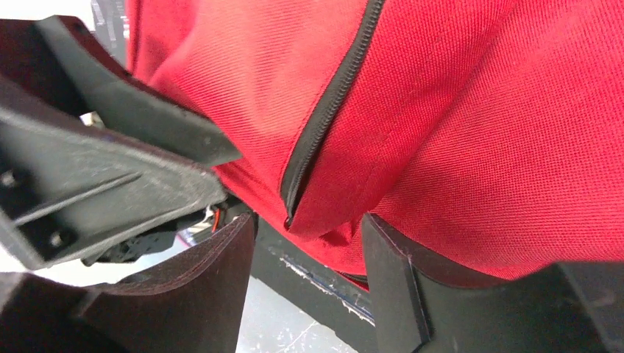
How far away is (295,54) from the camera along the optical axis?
0.132 metres

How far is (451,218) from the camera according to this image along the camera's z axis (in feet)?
0.500

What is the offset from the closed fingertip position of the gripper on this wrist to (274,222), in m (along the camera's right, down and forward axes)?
(-0.019, 0.013, 0.080)

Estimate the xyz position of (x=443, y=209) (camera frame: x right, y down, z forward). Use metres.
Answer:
(0.063, 0.015, 0.154)

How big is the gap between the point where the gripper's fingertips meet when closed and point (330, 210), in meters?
0.021

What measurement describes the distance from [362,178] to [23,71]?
0.166 metres

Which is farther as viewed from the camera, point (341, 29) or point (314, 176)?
point (314, 176)

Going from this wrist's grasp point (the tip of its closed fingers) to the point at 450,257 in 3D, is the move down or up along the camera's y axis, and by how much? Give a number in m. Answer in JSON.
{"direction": "down", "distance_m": 0.022}

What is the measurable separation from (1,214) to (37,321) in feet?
0.387

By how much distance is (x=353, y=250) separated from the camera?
206mm

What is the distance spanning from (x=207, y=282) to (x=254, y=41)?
103mm

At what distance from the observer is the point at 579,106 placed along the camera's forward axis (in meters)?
0.109

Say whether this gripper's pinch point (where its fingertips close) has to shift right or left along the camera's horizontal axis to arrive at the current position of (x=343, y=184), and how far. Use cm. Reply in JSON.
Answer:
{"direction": "right", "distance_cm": 2.2}

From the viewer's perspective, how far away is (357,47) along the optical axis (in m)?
0.116

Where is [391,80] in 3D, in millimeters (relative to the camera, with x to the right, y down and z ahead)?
(30, -37, 120)

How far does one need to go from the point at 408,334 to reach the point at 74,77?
201 mm

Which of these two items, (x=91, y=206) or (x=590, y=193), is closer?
(x=590, y=193)

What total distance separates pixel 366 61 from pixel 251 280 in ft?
1.227

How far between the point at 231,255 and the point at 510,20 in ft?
0.426

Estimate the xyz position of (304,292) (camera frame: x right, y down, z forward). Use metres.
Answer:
(-0.010, 0.130, 0.369)

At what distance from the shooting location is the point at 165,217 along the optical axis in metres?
0.139

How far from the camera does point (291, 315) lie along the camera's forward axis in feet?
1.306

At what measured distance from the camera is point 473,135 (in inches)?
5.35

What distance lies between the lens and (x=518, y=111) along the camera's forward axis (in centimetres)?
12.2
